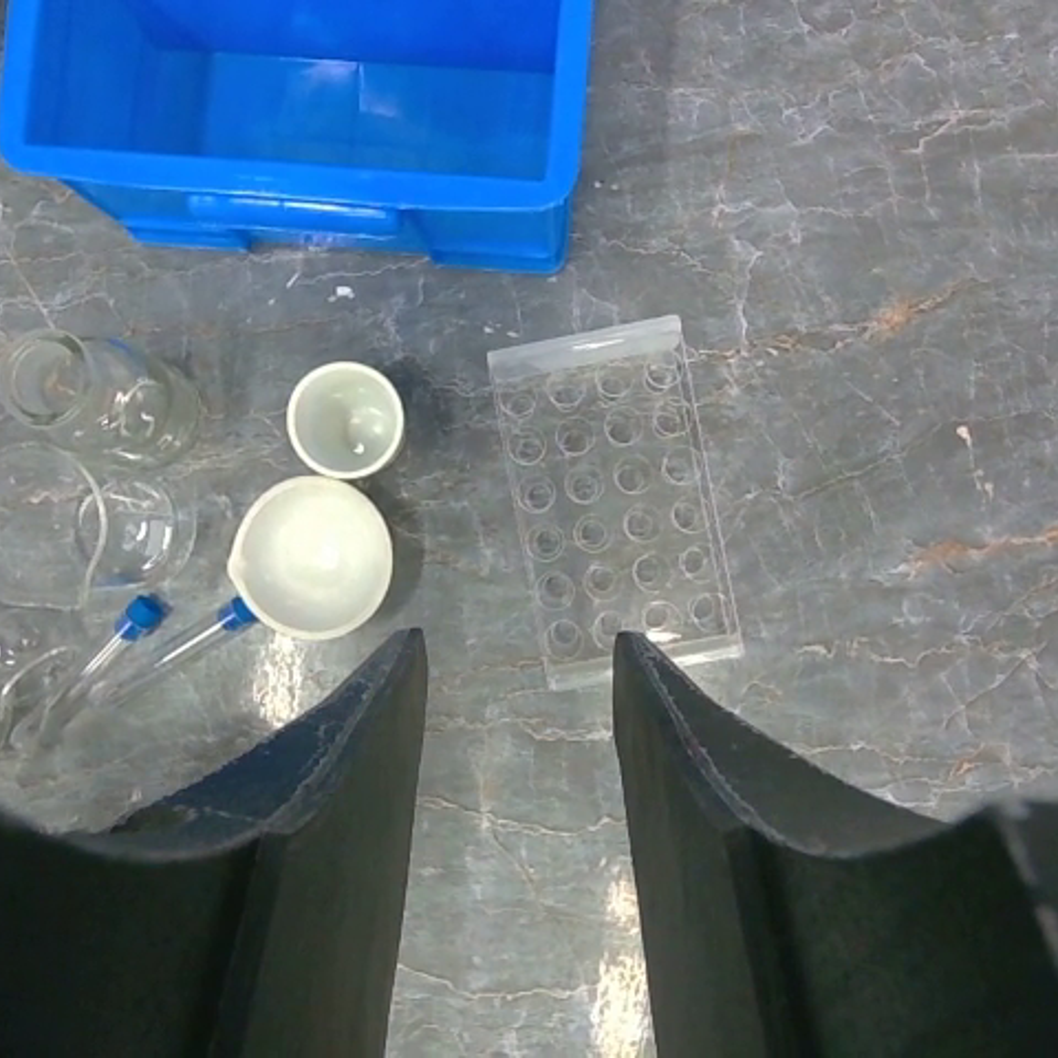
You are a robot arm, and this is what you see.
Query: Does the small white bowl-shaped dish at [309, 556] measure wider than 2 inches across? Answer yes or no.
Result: yes
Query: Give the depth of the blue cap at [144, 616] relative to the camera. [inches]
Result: about 14.2 inches
